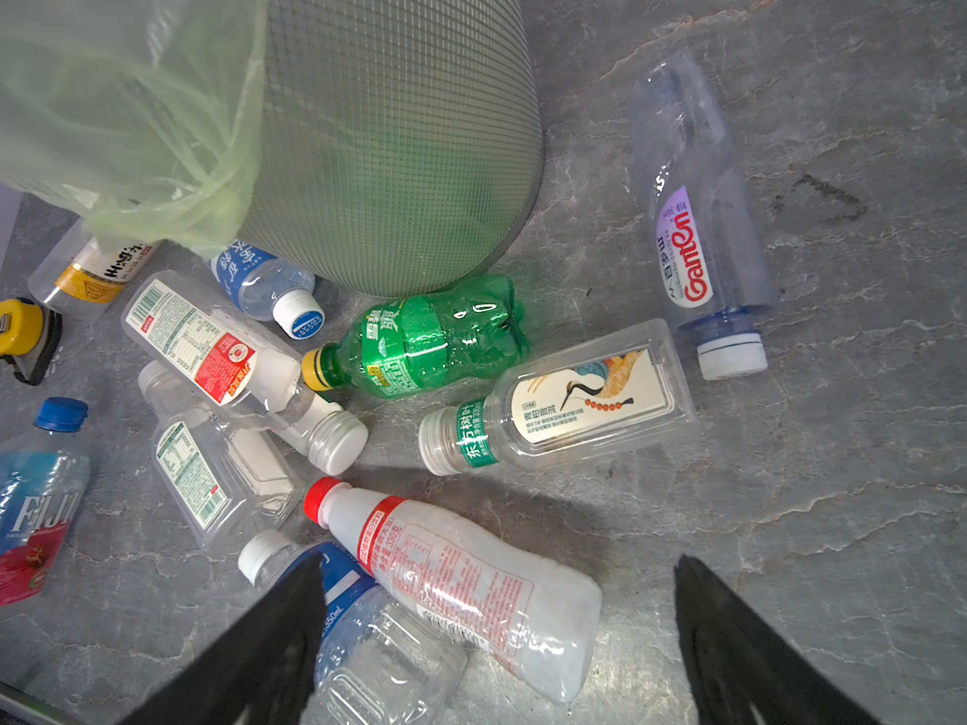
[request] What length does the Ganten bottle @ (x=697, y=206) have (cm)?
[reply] about 18.3cm
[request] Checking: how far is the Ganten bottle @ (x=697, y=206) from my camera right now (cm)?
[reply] about 22.4cm
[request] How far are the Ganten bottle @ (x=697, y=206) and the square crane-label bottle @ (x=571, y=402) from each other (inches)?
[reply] about 4.8in
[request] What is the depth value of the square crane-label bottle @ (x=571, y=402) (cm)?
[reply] about 21.3cm
